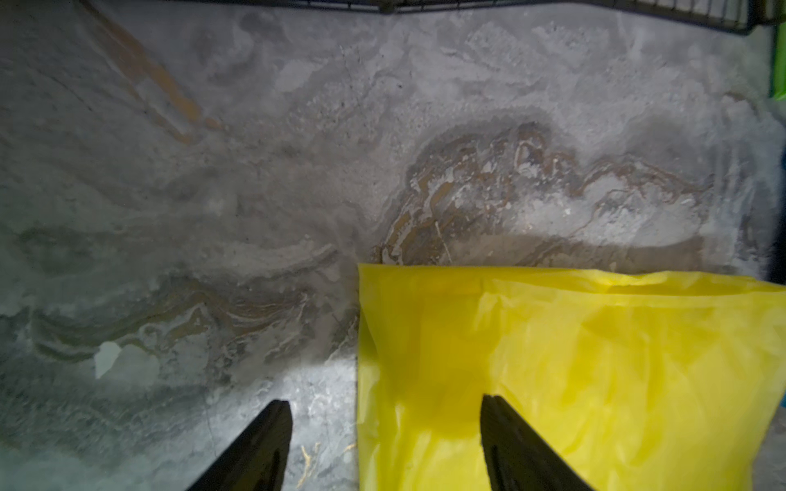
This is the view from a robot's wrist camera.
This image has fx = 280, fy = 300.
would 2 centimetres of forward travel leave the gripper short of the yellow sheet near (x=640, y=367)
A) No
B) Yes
B)
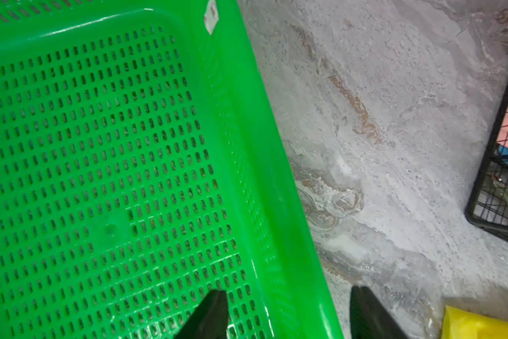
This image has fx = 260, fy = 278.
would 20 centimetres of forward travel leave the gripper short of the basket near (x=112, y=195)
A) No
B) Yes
A)
